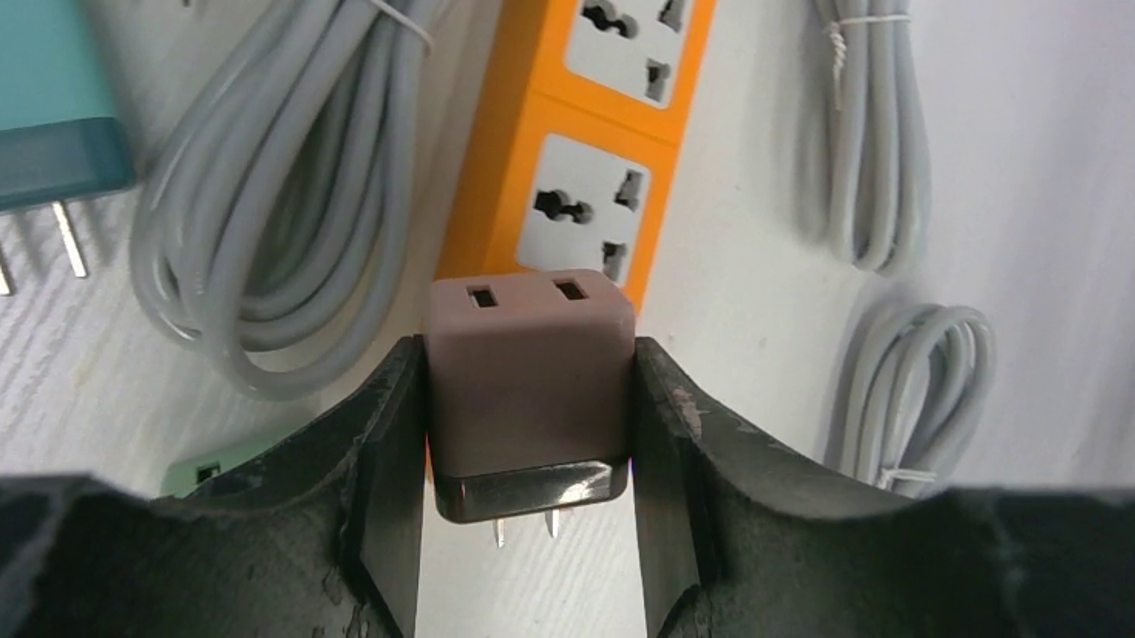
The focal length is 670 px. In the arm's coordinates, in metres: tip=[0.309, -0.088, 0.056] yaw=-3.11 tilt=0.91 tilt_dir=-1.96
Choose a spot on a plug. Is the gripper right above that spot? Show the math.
Plug: pixel (2, 139)
Spot straight below the gripper: (534, 353)
Gap right in the picture ~ -0.097 m
Gap up in the picture ~ 0.044 m
Picture right, in the arm's axes = (cos(yaw), sin(yaw)) = (cos(-3.11), sin(-3.11)) = (-1.000, -0.032)
Picture up, in the arm's axes = (-sin(yaw), cos(yaw)) = (0.032, -1.000)
Move = gap right * picture right + gap up * picture up = -0.097 * (-1.000, -0.032) + 0.044 * (0.032, -1.000) = (0.098, -0.041) m
Goal = tip + move = (0.309, -0.088) + (0.098, -0.041) = (0.407, -0.129) m
Distance to move = sqrt(0.098**2 + (-0.041)**2) = 0.106 m
Lined up (within 0.02 m)? 0.106 >= 0.02, so no
